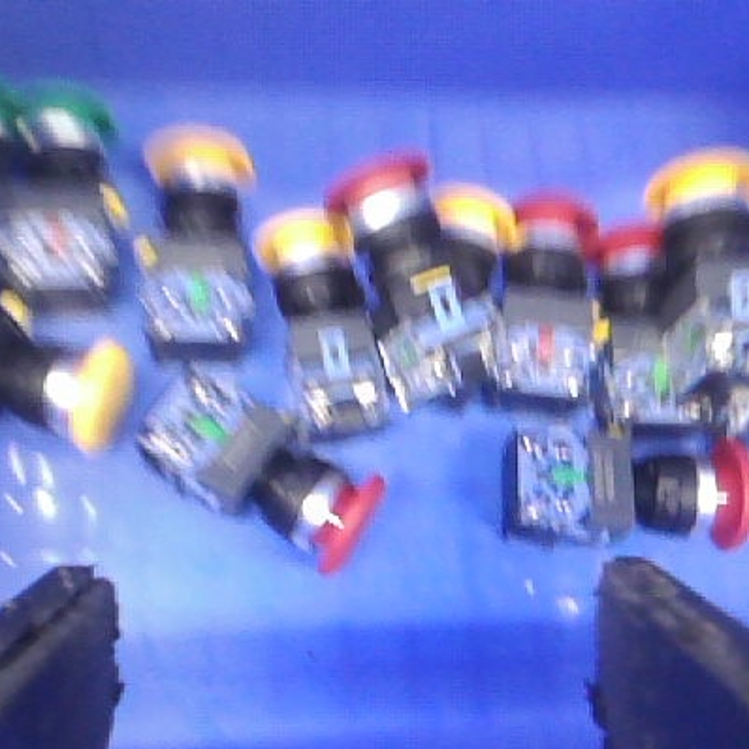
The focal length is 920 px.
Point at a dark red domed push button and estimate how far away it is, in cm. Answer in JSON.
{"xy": [354, 507], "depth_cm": 29.4}
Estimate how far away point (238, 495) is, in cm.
29.3
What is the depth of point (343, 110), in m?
0.375
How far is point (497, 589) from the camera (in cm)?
31.5
